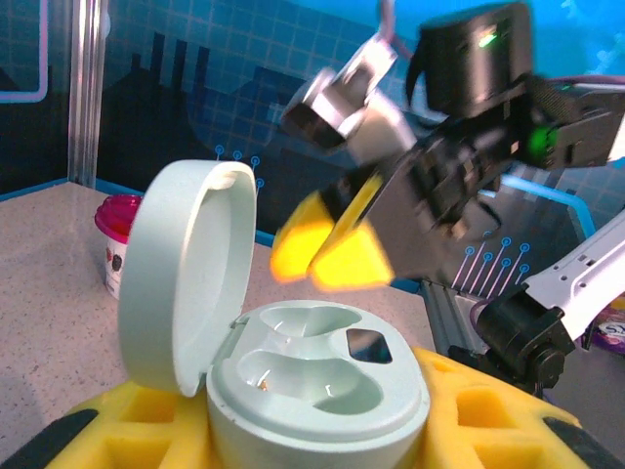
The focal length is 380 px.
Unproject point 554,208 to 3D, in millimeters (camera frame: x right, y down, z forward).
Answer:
(435, -46, 678)

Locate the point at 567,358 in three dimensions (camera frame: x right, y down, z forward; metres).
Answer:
(0.432, 0.210, 0.636)

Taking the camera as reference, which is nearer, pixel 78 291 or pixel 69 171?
pixel 78 291

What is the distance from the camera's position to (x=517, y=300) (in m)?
0.415

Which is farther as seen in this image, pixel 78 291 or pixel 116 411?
pixel 78 291

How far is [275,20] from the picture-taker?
2.111 ft

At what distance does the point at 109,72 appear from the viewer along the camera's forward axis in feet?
2.336

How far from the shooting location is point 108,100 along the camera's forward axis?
731 millimetres

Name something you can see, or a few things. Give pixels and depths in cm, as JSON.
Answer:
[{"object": "open charging case", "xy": [318, 386], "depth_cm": 6.4}]

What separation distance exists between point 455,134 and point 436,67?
46mm

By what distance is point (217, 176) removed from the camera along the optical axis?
6.3cm

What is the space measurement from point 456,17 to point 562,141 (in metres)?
0.110

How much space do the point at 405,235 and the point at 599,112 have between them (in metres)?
0.183

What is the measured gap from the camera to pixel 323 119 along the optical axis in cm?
22.9

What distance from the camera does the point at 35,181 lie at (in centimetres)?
68.9

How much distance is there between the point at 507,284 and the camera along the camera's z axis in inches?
29.02

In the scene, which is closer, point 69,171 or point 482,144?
point 482,144

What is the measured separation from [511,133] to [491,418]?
0.851 feet
